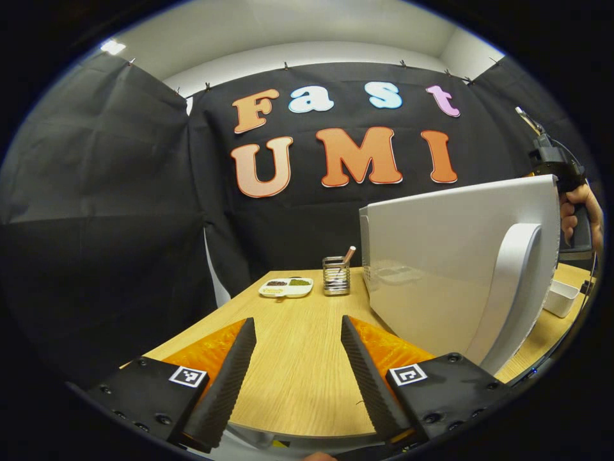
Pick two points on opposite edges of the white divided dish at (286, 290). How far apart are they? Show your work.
Actual size ≈ 16.9 cm
Opposite edges: (260, 287), (312, 287)
Size in the image = 312 − 260 = 52 px
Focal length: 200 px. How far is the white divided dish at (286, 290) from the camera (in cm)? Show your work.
Distance = focal length × actual size ÷ size in the image = 200 × 16.9 ÷ 52 = 65.0 cm
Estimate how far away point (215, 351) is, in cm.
9.6
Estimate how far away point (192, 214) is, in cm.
91.1
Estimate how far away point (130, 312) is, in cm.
51.5
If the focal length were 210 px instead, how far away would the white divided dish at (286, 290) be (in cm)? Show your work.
Distance = focal length × actual size ÷ size in the image = 210 × 16.9 ÷ 52 = 68.2 cm
